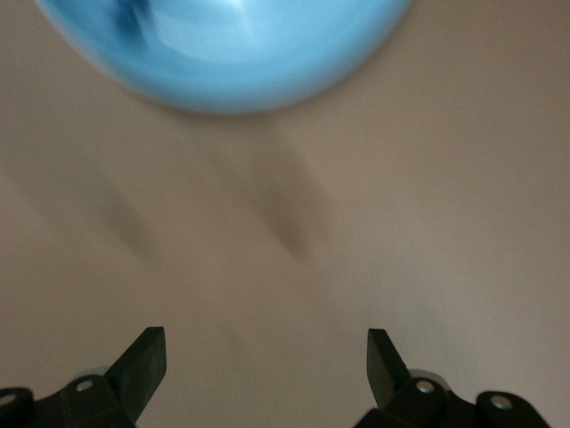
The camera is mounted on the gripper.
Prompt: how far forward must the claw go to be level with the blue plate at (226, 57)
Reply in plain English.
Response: The blue plate at (226, 57) lies ahead of the gripper tips, along the gripper axis, by 0.03 m.

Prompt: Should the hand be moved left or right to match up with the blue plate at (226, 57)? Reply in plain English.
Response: To line up with the blue plate at (226, 57), the gripper must shift left.

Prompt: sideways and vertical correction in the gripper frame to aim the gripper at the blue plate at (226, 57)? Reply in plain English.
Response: Aligning the claw with the blue plate at (226, 57) in the gripper's frame takes 0.02 m to the left and 0.14 m up.

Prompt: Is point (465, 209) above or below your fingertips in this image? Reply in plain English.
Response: In the image, point (465, 209) is above the fingertips.

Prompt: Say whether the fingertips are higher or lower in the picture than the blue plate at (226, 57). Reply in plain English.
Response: The fingertips are lower in the picture.

